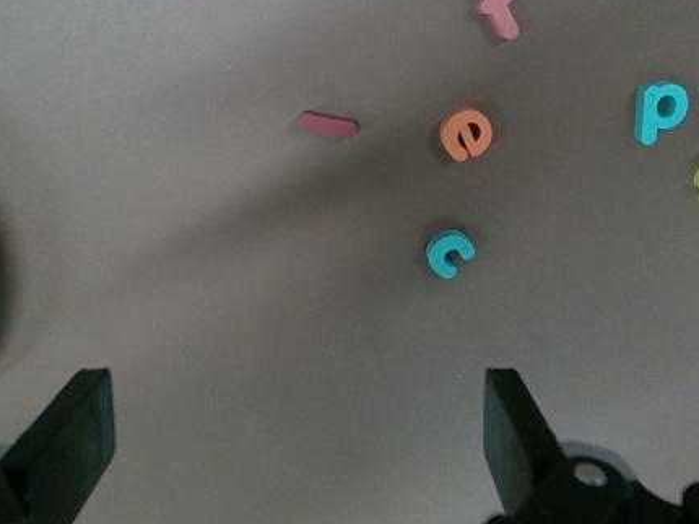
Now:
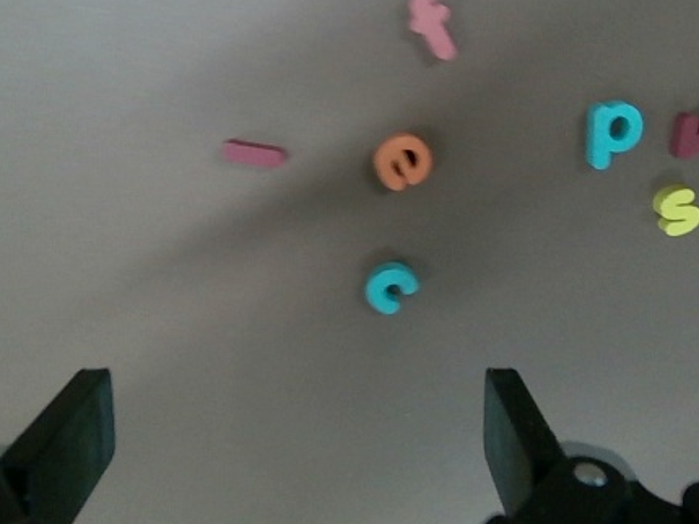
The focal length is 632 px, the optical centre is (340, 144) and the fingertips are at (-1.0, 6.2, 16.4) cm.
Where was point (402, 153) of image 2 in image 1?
[466, 126]
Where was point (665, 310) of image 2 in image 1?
out of view
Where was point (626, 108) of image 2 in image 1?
[673, 87]
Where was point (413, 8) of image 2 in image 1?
out of view
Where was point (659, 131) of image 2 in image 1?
out of view
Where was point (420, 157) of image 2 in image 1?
[482, 129]
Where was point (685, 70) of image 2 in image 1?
out of view
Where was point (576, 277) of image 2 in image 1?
[620, 247]
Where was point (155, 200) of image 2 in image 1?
[234, 168]
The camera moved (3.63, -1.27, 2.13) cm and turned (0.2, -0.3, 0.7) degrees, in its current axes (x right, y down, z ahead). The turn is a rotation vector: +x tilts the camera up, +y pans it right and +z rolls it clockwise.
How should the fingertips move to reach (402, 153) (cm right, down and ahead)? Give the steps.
In image 1: (466, 126)
Lens distortion: small
Corrected for the turn = (466, 126) rotated by (-0.2, 0.3, -0.7) degrees = (469, 127)
Shift in x = 469 - 402 = 67 px
Pixels from centre = 469 - 340 = 129 px
Depth = (focal length * move right - pixels from centre * move ahead) / shift = (632 * 3.63 - 129 * 2.13) / 67 = (2294.16 - 274.77) / 67 = 2019.39 / 67 = 30.1 cm
Right of the camera = (x - centre x) * depth / focal length = (402 - 340) * 30.1 / 632 = 3.0 cm
Down from the camera = (y - centre y) * depth / focal length = (153 - 144) * 30.1 / 632 = 0.4 cm
From the fingertips = (right, down, depth) - fingertips = (3.0, 0.4, 30.1) - (-1.0, 6.2, 16.4) = (4.0, -5.8, 13.7) cm
Would the fingertips close on that exact spot? no
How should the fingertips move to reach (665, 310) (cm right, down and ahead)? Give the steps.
In image 1: out of view, so can't triangulate
Depth ≈ 33.5 cm
Right of the camera ≈ 17.4 cm
Down from the camera ≈ 8.9 cm
From the fingertips = (right, down, depth) - fingertips = (17.4, 8.9, 33.5) - (-1.0, 6.2, 16.4) = (18.4, 2.7, 17.1) cm
Would the fingertips close on that exact spot? no
